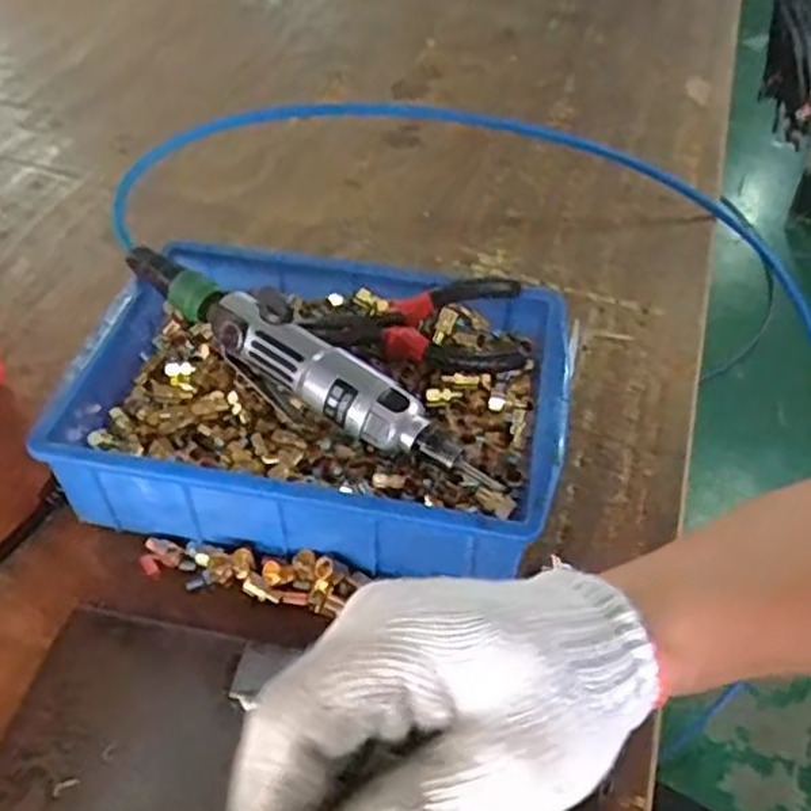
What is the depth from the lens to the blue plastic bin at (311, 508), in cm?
50.7
